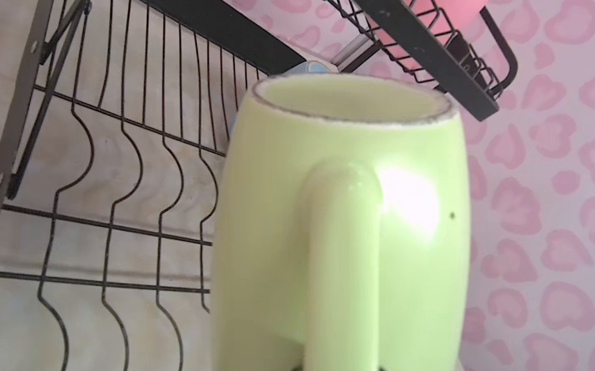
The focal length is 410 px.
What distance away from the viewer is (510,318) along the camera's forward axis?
2.037ft

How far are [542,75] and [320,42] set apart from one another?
0.382 metres

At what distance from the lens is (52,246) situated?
10.59 inches

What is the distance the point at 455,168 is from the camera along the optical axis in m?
0.095

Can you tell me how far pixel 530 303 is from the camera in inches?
23.74

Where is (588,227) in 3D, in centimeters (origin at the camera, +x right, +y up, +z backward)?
(42.1, -5.7, -55.2)

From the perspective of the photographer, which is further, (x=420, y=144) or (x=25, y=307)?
(x=25, y=307)

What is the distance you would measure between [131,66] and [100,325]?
8.41 inches

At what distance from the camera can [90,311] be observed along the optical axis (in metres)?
0.269

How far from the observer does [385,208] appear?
3.40 inches

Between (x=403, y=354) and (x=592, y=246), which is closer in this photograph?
(x=403, y=354)

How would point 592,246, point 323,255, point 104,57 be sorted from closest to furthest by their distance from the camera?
point 323,255, point 104,57, point 592,246

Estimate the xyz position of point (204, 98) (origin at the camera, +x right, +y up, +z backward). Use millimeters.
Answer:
(-94, 86, -429)

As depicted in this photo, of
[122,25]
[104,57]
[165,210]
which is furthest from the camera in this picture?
[122,25]

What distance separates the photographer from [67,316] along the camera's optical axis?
0.852ft

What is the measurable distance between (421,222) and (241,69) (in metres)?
0.446

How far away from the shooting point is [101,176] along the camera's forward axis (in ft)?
1.023

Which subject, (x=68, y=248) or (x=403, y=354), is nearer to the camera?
(x=403, y=354)

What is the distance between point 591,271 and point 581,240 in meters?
0.042

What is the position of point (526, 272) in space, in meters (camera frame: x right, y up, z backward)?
(0.356, -0.126, -0.607)

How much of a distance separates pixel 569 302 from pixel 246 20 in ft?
1.892

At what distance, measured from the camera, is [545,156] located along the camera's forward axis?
1.927 feet
